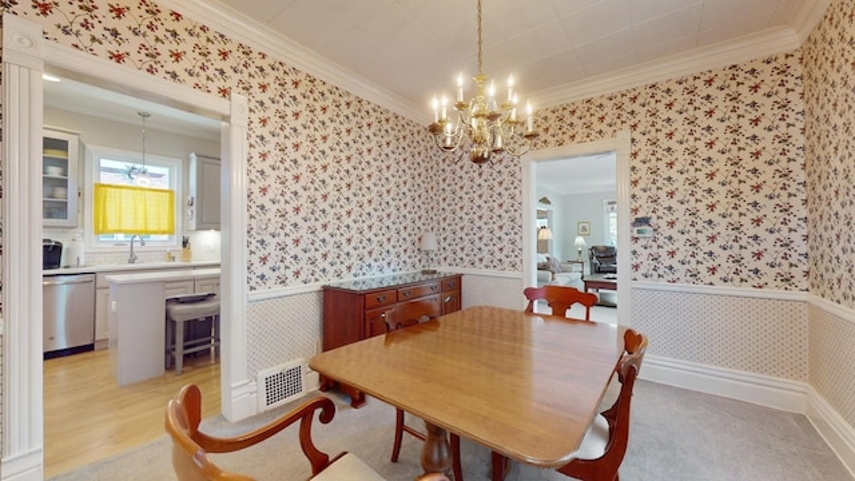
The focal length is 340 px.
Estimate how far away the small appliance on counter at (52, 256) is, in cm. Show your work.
Opposite edges: (50, 239), (50, 269)
Real size ≈ 33.4 cm
Apparent size = 269 - 239 = 30 px
Depth = focal length * real size / apparent size = 340 * 33.4 / 30 = 378.5 cm
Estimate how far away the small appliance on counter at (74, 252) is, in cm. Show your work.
Opposite edges: (73, 240), (73, 267)
Real size ≈ 32.5 cm
Apparent size = 267 - 240 = 27 px
Depth = focal length * real size / apparent size = 340 * 32.5 / 27 = 409.3 cm
